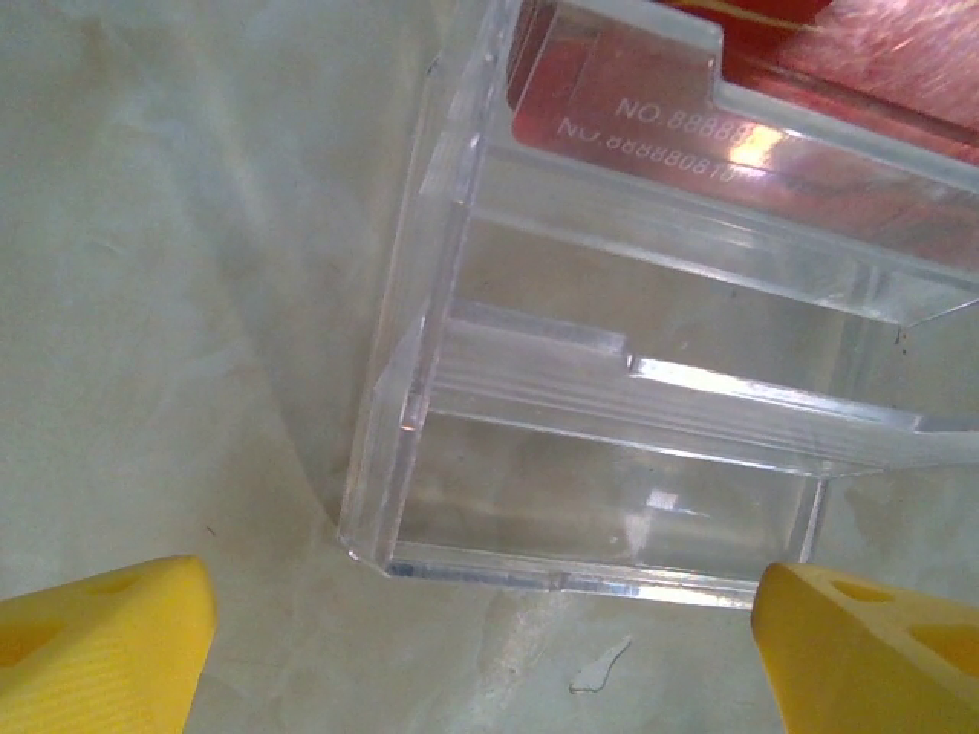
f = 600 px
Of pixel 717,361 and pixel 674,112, pixel 674,112 is higher.
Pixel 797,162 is 1.7 in above the floor.
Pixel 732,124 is 1.8 in above the floor.
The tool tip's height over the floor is 1.2 in.
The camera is 4.6 in above the floor.
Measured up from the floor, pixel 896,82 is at 2.2 in.
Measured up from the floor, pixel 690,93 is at 1.9 in.
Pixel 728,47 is 2.1 in above the floor.
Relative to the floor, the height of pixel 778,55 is 2.1 in.
